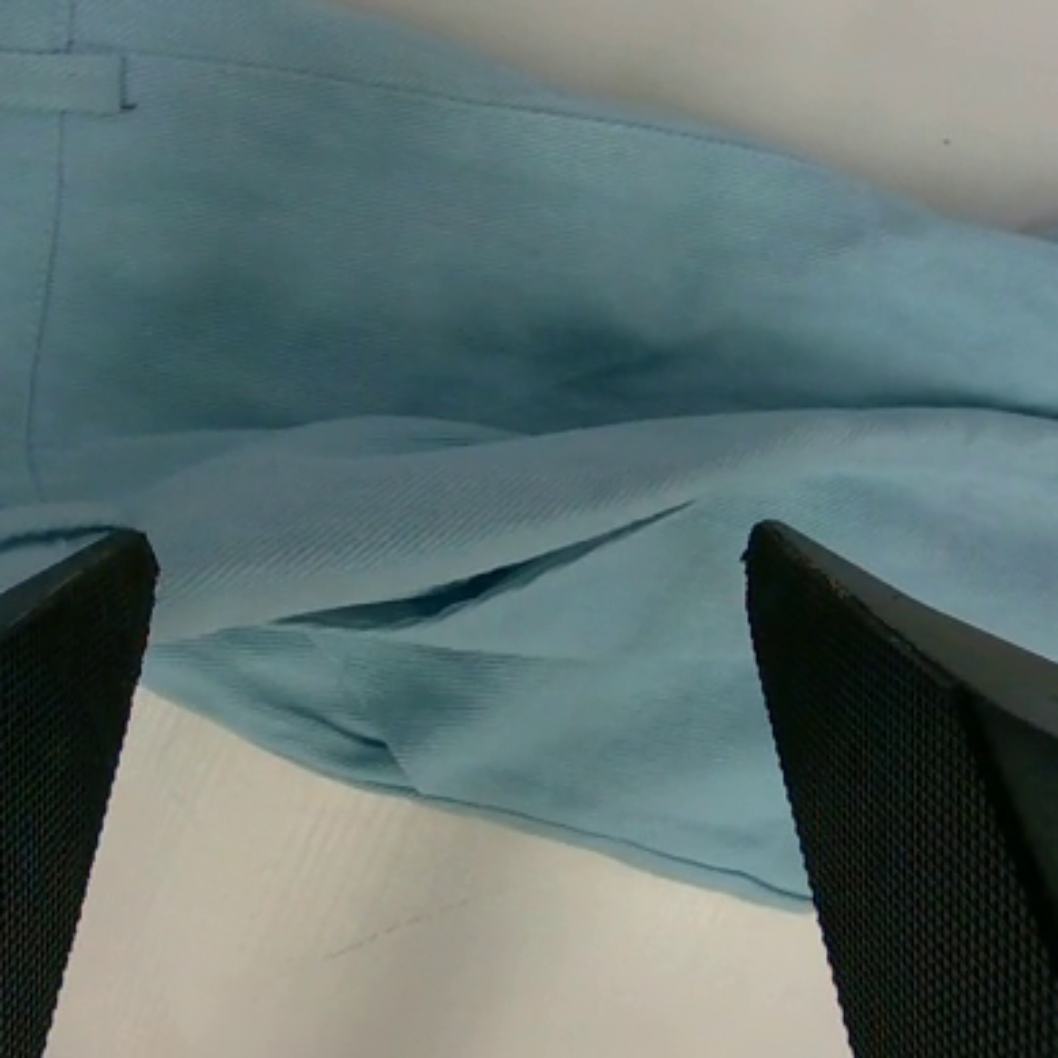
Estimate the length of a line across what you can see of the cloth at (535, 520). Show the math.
True span ≈ 19.8 cm
Endpoints: (462, 807), (640, 114)
Apparent span = √((640 - 462)² + (807 - 114)²) = 715 px
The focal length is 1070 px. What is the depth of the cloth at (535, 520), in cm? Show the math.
Distance from the camera = focal length × true span / apparent span = 1070 × 19.8 / 715 = 29.6 cm
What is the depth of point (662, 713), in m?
0.32
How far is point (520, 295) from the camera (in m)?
0.28
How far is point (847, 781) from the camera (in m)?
0.11
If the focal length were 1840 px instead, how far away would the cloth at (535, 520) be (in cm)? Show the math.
Distance from the camera = focal length × true span / apparent span = 1840 × 19.8 / 715 = 51.0 cm
